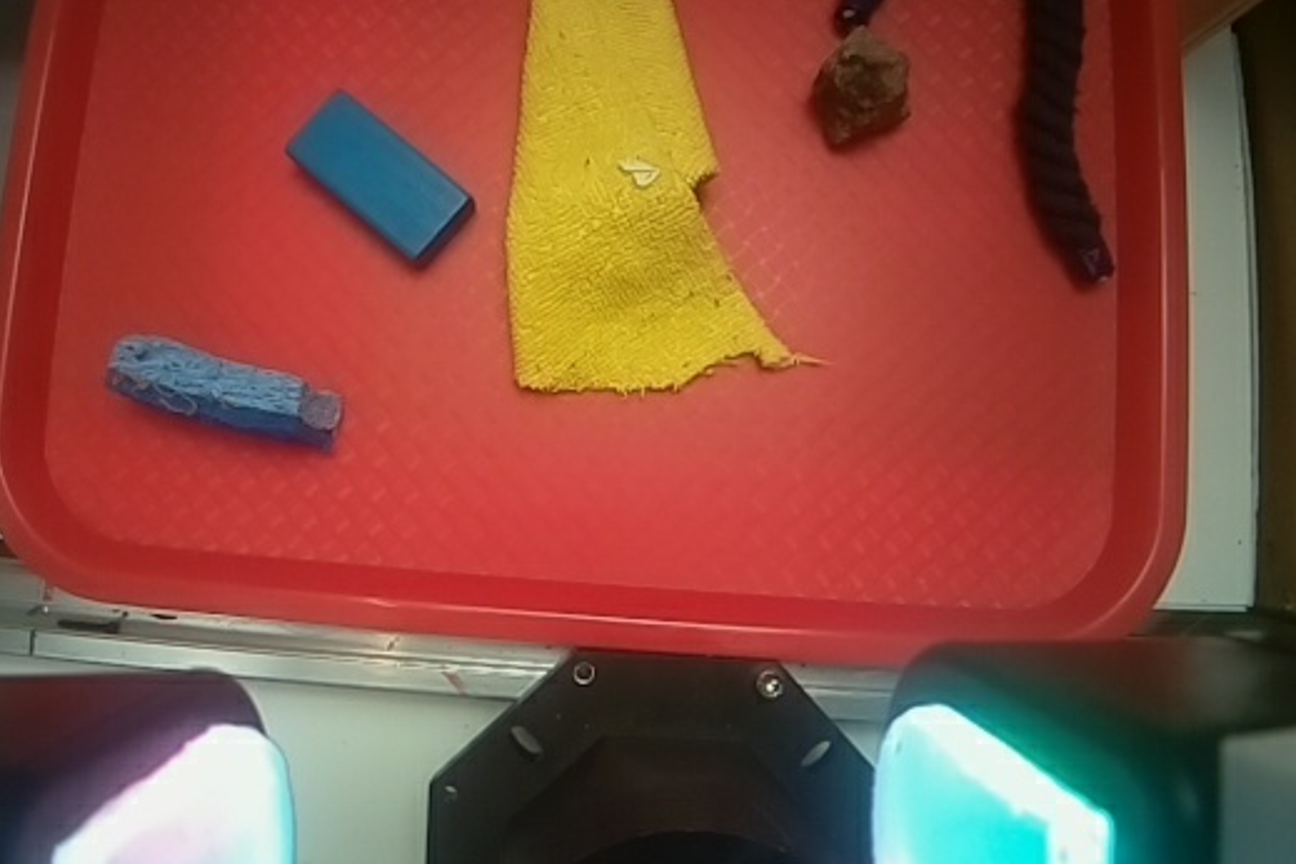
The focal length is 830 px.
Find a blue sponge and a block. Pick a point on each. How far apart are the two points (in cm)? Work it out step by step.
Blue sponge: pixel (218, 385), depth ~ 27.2 cm
Block: pixel (380, 176), depth ~ 28.2 cm
Difference across the image ~ 8.9 cm
Depth difference = 28.2 - 27.2 = 1.0 cm
Distance = sqrt(difference across the image**2 + depth difference**2) = sqrt(8.9**2 + 1.0**2) = 9.0 cm
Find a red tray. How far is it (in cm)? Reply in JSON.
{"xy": [46, 181], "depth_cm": 28.7}
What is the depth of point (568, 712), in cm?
24.6
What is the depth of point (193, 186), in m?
0.294
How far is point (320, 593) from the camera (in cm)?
27.1
